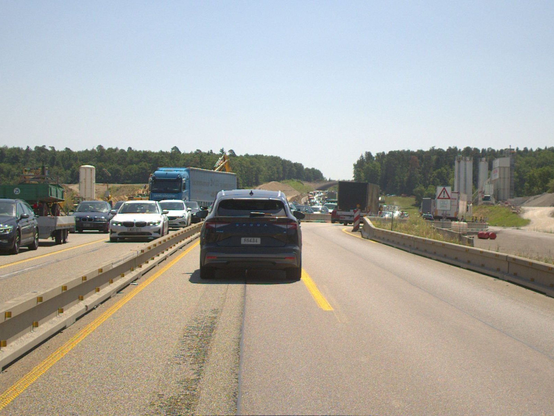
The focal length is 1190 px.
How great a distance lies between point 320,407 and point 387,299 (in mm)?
9389

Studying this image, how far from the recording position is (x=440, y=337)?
519 inches

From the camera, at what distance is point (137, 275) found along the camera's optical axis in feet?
65.9

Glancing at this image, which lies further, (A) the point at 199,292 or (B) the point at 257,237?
(B) the point at 257,237

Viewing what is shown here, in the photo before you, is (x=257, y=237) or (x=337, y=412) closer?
(x=337, y=412)

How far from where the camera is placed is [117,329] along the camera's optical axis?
1349 cm

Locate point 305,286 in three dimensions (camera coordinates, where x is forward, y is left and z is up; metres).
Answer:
(19.75, -0.48, -1.30)

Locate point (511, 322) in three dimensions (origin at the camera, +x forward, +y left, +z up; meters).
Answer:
(15.28, -3.02, -1.46)

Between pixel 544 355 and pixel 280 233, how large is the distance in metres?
8.54

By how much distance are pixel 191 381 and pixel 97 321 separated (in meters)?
4.83

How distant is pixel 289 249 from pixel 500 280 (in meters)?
5.43

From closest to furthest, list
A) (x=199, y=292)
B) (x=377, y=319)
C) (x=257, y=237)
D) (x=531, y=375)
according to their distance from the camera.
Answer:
(x=531, y=375)
(x=377, y=319)
(x=199, y=292)
(x=257, y=237)

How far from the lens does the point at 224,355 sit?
11295 millimetres

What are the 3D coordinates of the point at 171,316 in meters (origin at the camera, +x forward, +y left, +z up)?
(14.81, 1.32, -1.34)

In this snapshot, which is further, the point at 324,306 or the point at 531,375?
the point at 324,306

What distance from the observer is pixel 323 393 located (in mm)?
9138

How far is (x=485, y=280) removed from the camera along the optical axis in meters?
23.1

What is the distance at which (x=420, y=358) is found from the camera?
37.0ft

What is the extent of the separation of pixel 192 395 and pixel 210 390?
22 cm

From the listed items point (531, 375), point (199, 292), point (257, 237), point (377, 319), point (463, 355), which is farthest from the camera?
point (257, 237)

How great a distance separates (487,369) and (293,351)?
192 cm

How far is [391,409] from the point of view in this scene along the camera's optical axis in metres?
8.56

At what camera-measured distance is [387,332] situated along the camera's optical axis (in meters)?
13.5
